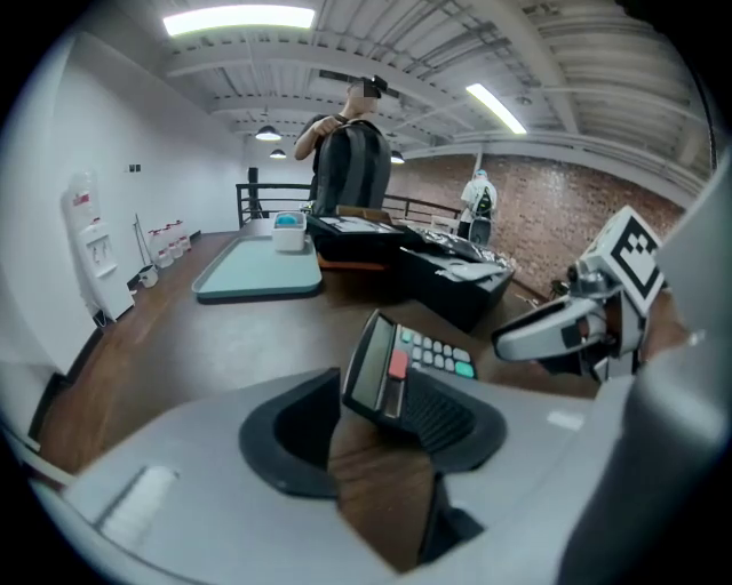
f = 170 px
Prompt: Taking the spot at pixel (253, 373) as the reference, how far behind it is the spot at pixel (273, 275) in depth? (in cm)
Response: Looks like 18.0 cm.

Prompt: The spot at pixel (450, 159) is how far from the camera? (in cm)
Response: Estimated at 349.1 cm.

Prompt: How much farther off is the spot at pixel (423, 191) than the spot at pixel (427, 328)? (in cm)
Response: About 418.8 cm.

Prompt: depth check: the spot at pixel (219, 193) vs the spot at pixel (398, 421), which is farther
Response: Farther: the spot at pixel (219, 193)

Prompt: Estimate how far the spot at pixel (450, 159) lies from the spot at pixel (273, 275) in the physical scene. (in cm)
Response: Roughly 503.2 cm in a straight line.

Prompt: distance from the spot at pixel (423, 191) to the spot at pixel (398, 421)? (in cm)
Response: roughly 544.3 cm

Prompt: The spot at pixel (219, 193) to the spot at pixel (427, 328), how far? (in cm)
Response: It comes to 506.8 cm.

